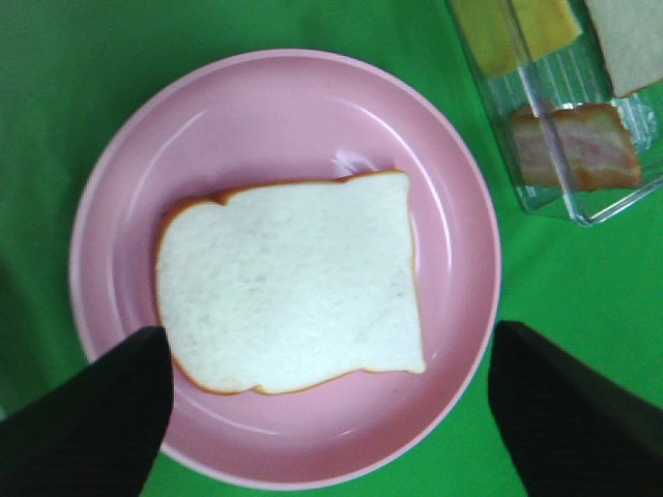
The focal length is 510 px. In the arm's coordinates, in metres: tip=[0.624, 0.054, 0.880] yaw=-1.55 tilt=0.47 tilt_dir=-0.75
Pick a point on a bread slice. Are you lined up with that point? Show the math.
Bread slice: pixel (286, 292)
Where the gripper would land: (237, 285)
Offset right in the picture: about 0.022 m
Offset up in the picture: about -0.003 m
Picture right, in the arm's axes = (cos(yaw), sin(yaw)) = (cos(-1.55), sin(-1.55)) = (0.021, -1.000)
Picture up, in the arm's axes = (-sin(yaw), cos(yaw)) = (1.000, 0.021)
Move = offset right * picture right + offset up * picture up = 0.022 * (0.021, -1.000) + (-0.003) * (1.000, 0.021) = (-0.003, -0.022) m
Goal = tip + move = (0.624, 0.054) + (-0.003, -0.022) = (0.621, 0.032) m
Length of the move = sqrt((-0.003)^2 + (-0.022)^2) = 0.022 m
Lined up (within 0.02 m)? 0.022 >= 0.02, so no
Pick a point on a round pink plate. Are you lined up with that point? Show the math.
Round pink plate: pixel (270, 114)
Where the gripper would land: (237, 285)
Offset right in the picture: about 0.019 m
Offset up in the picture: about 0.082 m
Picture right, in the arm's axes = (cos(yaw), sin(yaw)) = (cos(-1.55), sin(-1.55)) = (0.021, -1.000)
Picture up, in the arm's axes = (-sin(yaw), cos(yaw)) = (1.000, 0.021)
Move = offset right * picture right + offset up * picture up = 0.019 * (0.021, -1.000) + 0.082 * (1.000, 0.021) = (0.082, -0.017) m
Goal = tip + move = (0.624, 0.054) + (0.082, -0.017) = (0.706, 0.037) m
Length of the move = sqrt(0.082^2 + (-0.017)^2) = 0.084 m
Lined up (within 0.02 m)? 0.084 >= 0.02, so no
